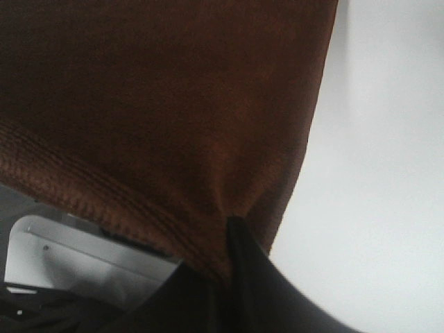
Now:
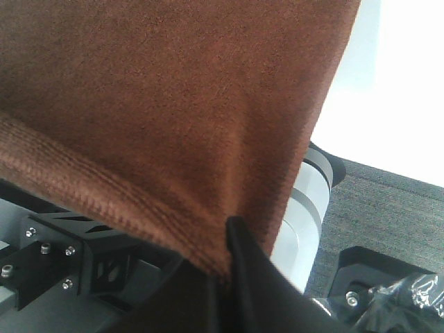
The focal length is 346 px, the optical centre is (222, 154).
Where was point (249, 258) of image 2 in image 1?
on the gripper
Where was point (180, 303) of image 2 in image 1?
on the gripper
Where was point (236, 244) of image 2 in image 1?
on the gripper
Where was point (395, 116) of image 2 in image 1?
[303, 276]
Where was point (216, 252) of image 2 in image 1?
on the gripper
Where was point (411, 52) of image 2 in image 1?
[310, 236]
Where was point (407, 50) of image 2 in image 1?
[308, 235]
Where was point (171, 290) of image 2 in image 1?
on the gripper
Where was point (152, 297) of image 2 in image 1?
on the gripper
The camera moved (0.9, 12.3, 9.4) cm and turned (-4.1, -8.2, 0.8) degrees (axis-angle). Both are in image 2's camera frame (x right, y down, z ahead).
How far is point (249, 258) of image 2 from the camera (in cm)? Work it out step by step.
Match in image 1: it moves with the camera, so can't triangulate
Depth by eye ≈ 8.9 cm
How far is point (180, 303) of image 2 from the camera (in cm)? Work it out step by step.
Match in image 1: it moves with the camera, so can't triangulate
Depth by eye ≈ 7.0 cm
